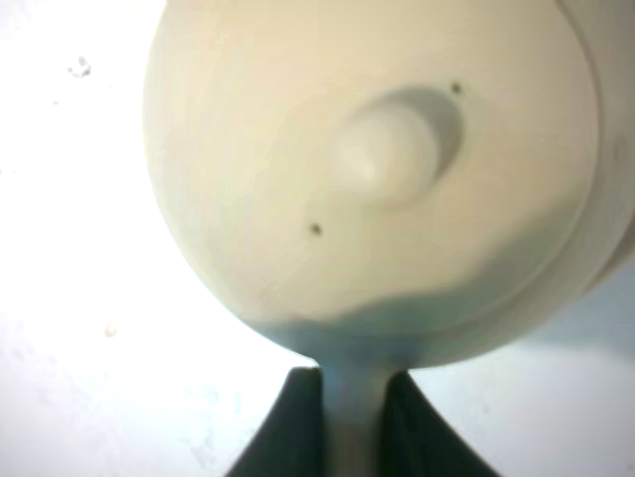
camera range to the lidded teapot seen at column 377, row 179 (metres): 0.100
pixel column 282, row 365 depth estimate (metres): 0.179
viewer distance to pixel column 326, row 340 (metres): 0.107
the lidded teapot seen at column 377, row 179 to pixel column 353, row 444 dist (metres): 0.043
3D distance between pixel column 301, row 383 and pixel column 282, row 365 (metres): 0.074
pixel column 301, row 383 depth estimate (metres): 0.107
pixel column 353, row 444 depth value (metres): 0.098
